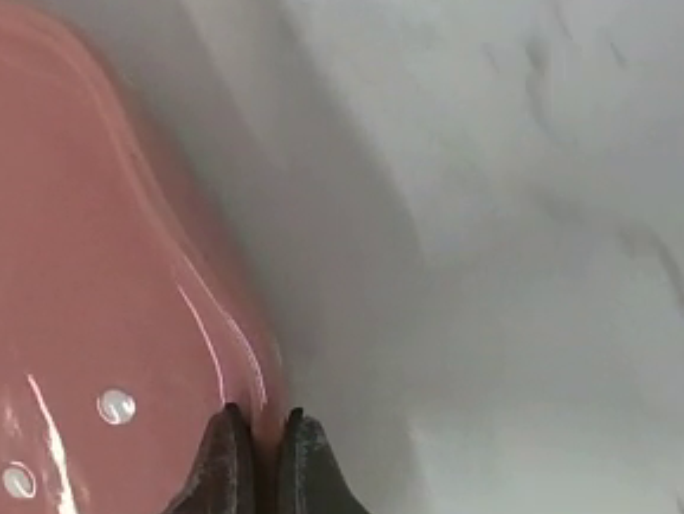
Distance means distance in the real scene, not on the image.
Now find how far point (69, 389) is from point (621, 370). A rough figure will do. Tell me briefly.
Answer:
0.10 metres or so.
How far do you reckon point (244, 162) is from point (410, 131)? A rough figure will do. Tell me briefly.
Answer:
Just about 0.03 metres.
Report the depth value at point (678, 408). A rough figure will do. Tell me briefly.
Answer:
That's 0.14 metres.
Is distance camera to point (640, 477) smaller than 0.2 metres?
Answer:
Yes
Give me the depth of point (244, 162). A rough figure will do. Tell me briefly.
Answer:
The camera is 0.15 metres from point (244, 162).
If I'm looking through this camera, how far away is point (69, 389)? A rough figure will do. Tell me briefly.
Answer:
0.17 metres from the camera.
I need the actual distance from point (678, 408) to point (131, 392), not the on-screen one. A rough figure will do. Tell me briefly.
Answer:
roughly 0.09 metres
